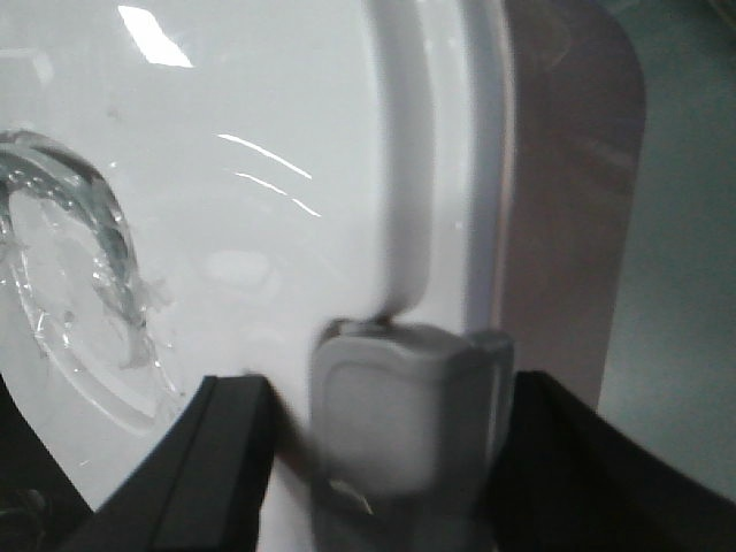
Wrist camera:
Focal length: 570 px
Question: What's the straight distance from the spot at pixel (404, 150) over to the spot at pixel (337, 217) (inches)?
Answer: 0.7 in

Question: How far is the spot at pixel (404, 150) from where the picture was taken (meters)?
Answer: 0.081 m

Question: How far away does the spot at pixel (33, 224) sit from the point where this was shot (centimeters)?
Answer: 17.2 cm

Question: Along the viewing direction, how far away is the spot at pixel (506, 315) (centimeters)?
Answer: 9.7 cm

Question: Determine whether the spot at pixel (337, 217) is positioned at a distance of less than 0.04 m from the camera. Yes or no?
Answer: no

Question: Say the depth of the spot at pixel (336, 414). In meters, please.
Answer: 0.092 m

